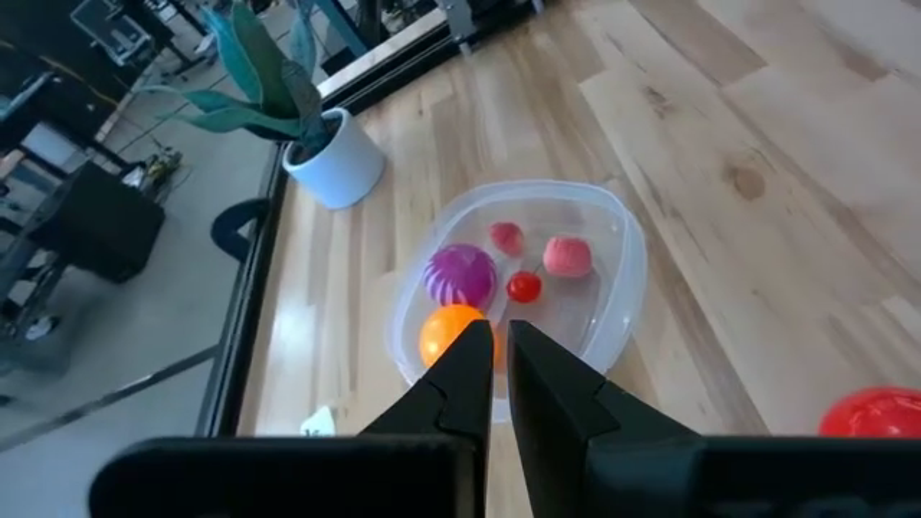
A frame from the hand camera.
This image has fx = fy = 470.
**Question:** With one ping from a sonar on the camera, would it pick up the echo off the glossy red tomato at <878, 412> after the one off the red fruit at <507, 236>?
**Answer:** no

**Question:** Would you need to add to the glossy red tomato at <878, 412>'s x-coordinate to reach the centre's x?
**Answer:** no

**Question:** Relative to the glossy red tomato at <878, 412>, is a leftward gripper move in the camera view a move toward or away from it?
**Answer:** away from

